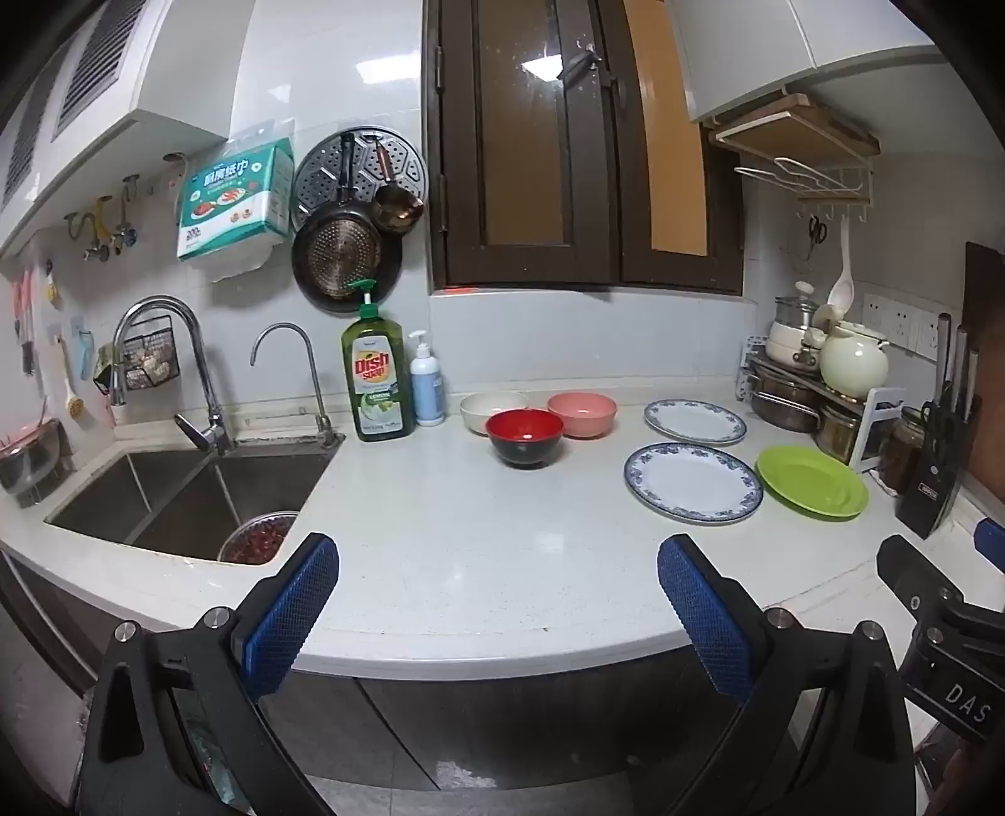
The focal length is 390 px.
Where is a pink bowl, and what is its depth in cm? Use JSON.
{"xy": [577, 403], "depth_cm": 73.1}
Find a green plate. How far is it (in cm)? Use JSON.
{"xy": [811, 480], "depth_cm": 47.8}
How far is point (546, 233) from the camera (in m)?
0.724
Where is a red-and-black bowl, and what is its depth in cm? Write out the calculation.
Position in the image: (525, 445)
Edge pixels: (489, 437), (561, 437)
Apparent size = 561 − 489 = 72 px
Actual size ≈ 10.2 cm
Distance = focal length × actual size / apparent size = 390 × 10.2 / 72 = 55.2 cm
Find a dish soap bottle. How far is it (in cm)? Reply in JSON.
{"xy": [375, 361], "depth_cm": 63.2}
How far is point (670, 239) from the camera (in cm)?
75.8
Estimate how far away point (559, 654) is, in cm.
29.1
